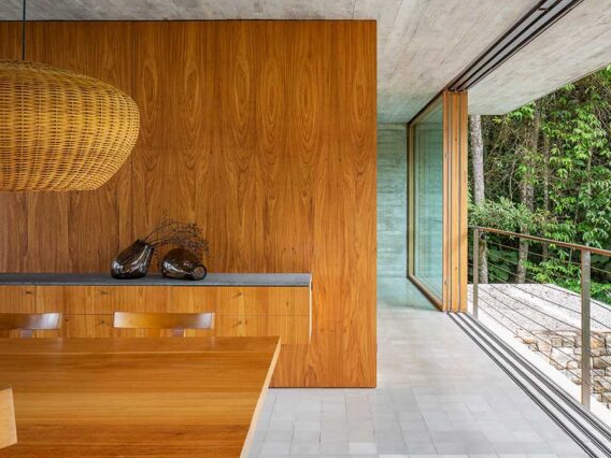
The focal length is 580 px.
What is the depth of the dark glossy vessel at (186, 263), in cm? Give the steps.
Edges: (160, 268), (206, 268)
Real size ≈ 28.7 cm
Size in the image = 206 − 160 = 46 px
Distance from the camera = focal length × real size ÷ size in the image = 580 × 28.7 ÷ 46 = 361.9 cm
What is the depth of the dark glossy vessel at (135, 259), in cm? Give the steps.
Edges: (112, 261), (151, 261)
Real size ≈ 24.6 cm
Size in the image = 151 − 112 = 39 px
Distance from the camera = focal length × real size ÷ size in the image = 580 × 24.6 ÷ 39 = 365.8 cm
